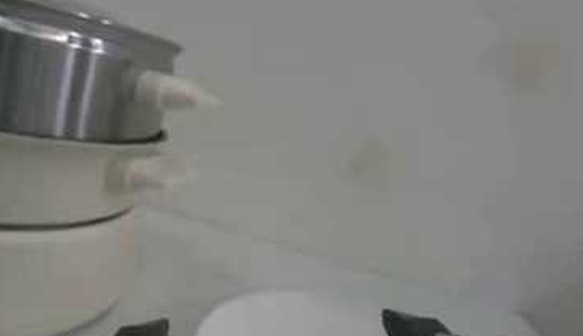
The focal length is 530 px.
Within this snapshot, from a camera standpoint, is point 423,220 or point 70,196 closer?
point 70,196

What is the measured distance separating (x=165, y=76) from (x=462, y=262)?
52.9cm

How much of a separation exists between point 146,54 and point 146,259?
0.886ft

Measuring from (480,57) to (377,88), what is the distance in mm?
133

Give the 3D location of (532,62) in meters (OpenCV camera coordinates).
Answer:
(0.301, -0.132, 0.699)

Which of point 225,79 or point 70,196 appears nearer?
point 70,196

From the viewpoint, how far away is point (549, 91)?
70.4 centimetres

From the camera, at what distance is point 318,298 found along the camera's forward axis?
51.7 centimetres

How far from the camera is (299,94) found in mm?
712

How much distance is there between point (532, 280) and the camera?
0.74m

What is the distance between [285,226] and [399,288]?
173 mm

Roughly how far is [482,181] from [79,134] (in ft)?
1.82

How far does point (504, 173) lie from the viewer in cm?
72.0

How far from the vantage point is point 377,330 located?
517 millimetres

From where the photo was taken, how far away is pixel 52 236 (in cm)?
33.4

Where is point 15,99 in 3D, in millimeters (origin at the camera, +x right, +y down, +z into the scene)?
(-154, -38, 289)

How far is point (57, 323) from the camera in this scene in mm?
356

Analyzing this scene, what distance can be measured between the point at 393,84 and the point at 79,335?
19.36 inches

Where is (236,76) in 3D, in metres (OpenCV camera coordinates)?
(-0.074, -0.120, 0.714)

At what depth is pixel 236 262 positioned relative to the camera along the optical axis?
620 mm
